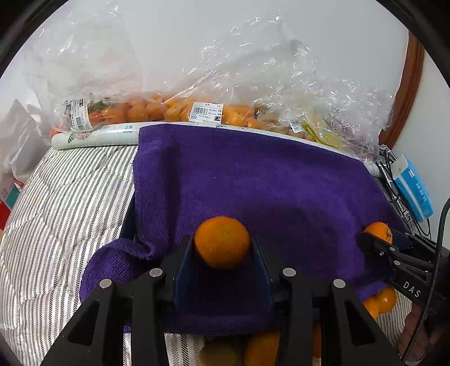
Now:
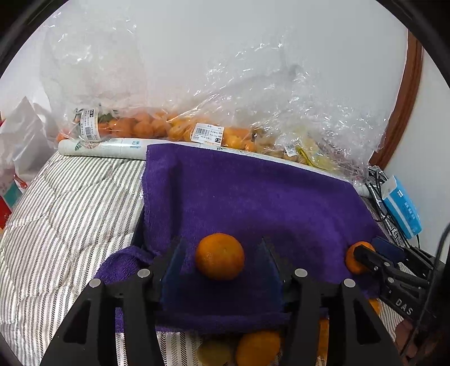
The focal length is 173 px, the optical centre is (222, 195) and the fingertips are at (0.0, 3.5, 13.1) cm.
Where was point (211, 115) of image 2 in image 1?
[208, 93]
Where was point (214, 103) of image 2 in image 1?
[211, 81]
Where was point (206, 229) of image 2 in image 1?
[207, 212]
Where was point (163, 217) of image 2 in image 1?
[157, 202]
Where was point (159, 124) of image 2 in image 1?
[155, 107]
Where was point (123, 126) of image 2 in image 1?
[116, 112]
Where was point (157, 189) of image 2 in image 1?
[149, 171]
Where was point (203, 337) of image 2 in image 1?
[207, 338]
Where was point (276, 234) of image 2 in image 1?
[287, 214]
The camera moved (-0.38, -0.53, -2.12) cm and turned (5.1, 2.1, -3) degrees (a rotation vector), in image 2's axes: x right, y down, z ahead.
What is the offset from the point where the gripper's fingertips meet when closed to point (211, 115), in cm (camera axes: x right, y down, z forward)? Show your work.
Match in image 1: (208, 93)
Lens distortion: too large to triangulate
Depth by eye ≈ 30.2 cm
Right of the camera ≈ -2.1 cm
Down from the camera ≈ -15.1 cm
From the fingertips = (right, down, depth) − fingertips = (-2.1, -15.1, 30.2) − (0.0, 3.5, 13.1) = (-2.1, -18.6, 17.1) cm
Would closing now pinch that exact spot? no
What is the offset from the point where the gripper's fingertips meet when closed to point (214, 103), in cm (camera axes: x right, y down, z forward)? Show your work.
Match in image 1: (211, 81)
Lens distortion: too large to triangulate
Depth by eye ≈ 29.3 cm
Right of the camera ≈ -1.5 cm
Down from the camera ≈ -17.2 cm
From the fingertips = (right, down, depth) − fingertips = (-1.5, -17.2, 29.3) − (0.0, 3.5, 13.1) = (-1.5, -20.7, 16.2) cm
Would closing now pinch that exact spot? no
